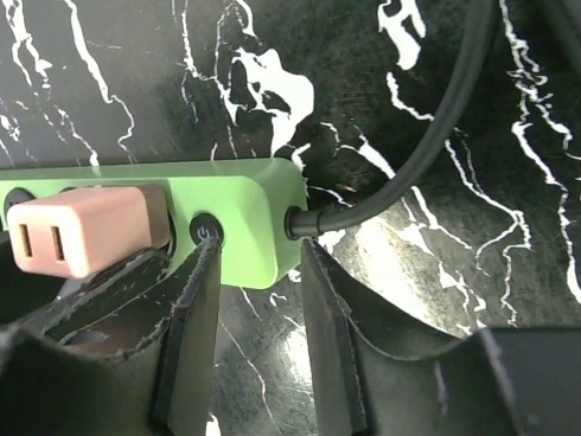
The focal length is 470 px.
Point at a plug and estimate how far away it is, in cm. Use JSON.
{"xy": [74, 232], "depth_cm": 15.2}
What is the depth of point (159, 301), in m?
0.09
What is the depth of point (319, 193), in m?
0.19
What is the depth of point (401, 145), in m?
0.17
